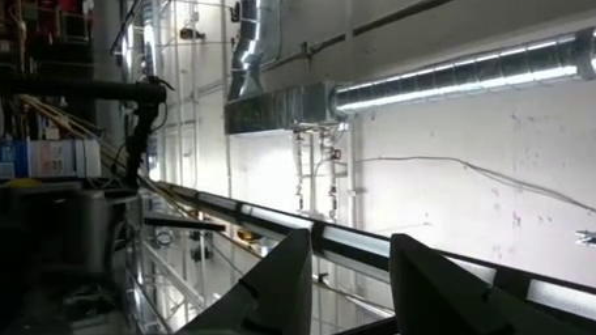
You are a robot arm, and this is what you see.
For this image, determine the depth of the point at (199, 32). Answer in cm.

478.5 centimeters.

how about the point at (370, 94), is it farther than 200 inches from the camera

No.

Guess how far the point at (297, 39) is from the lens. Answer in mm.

3685 millimeters.

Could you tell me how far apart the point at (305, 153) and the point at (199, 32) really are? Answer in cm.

226.7 centimeters.

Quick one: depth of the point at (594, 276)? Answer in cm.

175.5 centimeters.

